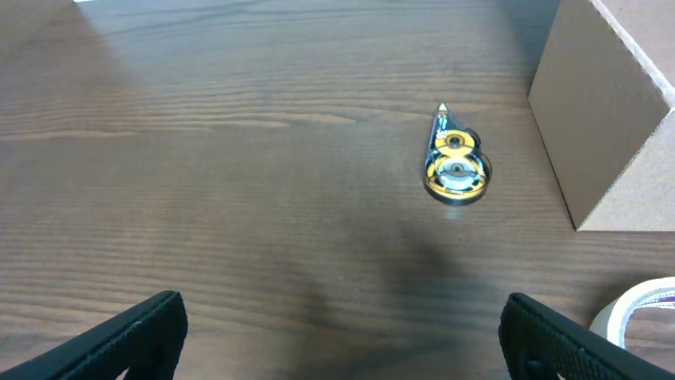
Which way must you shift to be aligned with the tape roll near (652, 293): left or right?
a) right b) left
a) right
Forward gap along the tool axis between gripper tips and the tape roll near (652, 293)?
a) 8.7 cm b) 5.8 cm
b) 5.8 cm
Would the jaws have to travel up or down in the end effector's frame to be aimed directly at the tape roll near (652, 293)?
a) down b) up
a) down
